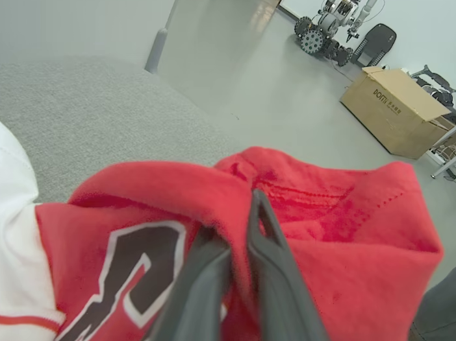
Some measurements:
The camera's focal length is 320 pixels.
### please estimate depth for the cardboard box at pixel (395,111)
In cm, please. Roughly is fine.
197 cm

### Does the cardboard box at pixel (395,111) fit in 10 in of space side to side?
No

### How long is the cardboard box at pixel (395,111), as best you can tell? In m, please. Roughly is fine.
0.67 m

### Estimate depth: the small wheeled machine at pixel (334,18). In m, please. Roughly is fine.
2.99 m

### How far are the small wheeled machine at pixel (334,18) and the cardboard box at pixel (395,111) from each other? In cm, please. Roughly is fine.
151 cm

